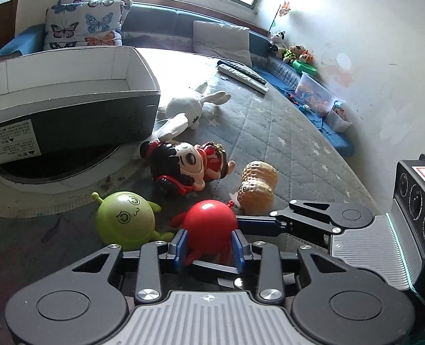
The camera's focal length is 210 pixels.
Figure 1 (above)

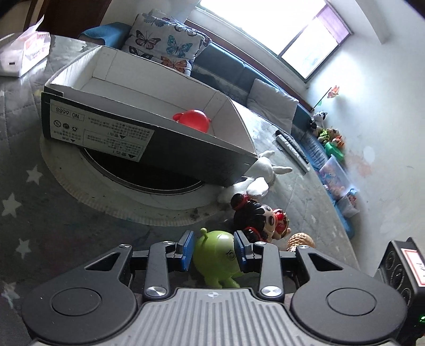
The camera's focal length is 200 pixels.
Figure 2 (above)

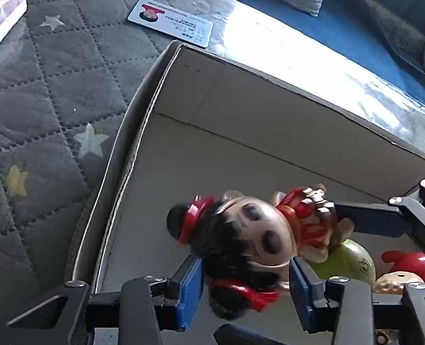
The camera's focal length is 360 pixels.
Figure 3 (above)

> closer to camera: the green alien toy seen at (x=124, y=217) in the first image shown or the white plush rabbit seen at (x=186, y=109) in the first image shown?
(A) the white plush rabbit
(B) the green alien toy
(B) the green alien toy
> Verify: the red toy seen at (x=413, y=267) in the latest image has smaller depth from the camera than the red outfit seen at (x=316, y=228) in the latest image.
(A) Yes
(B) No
(B) No
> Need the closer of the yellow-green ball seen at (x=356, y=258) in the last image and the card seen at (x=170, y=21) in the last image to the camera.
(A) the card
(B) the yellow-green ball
(B) the yellow-green ball
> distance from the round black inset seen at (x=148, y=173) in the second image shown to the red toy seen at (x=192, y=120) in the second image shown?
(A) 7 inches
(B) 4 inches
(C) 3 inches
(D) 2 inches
(B) 4 inches
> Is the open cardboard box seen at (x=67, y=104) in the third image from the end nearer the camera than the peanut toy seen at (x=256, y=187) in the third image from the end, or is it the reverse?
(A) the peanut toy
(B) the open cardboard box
(B) the open cardboard box
